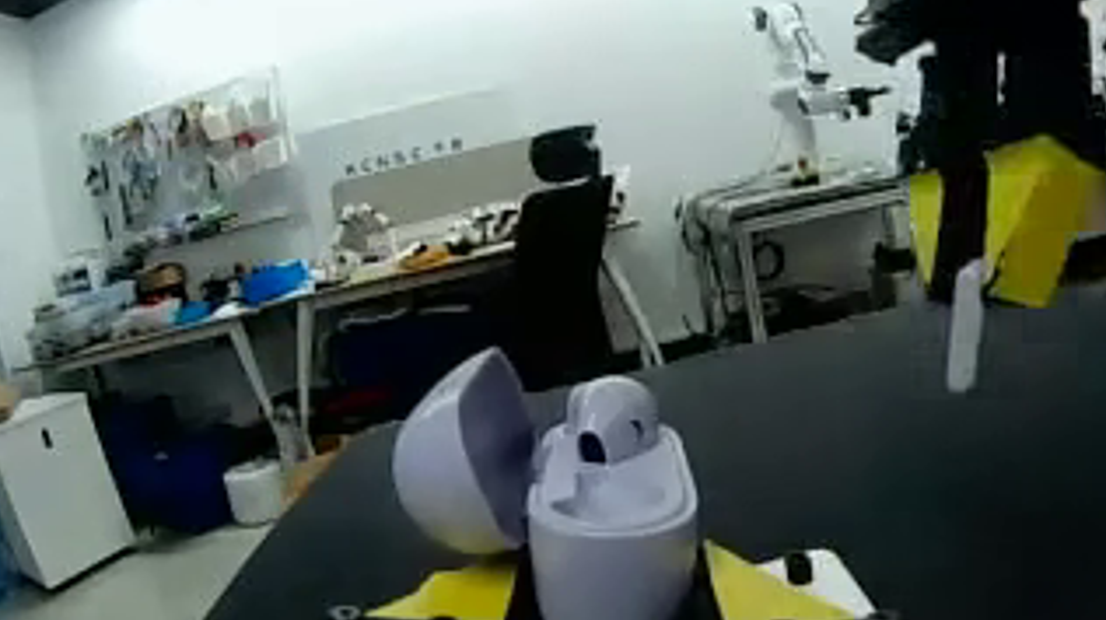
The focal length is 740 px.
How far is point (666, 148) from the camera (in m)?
3.106
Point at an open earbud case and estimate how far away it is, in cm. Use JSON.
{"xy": [610, 541], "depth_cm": 9.2}
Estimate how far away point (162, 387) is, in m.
2.834
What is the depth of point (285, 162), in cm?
298.4
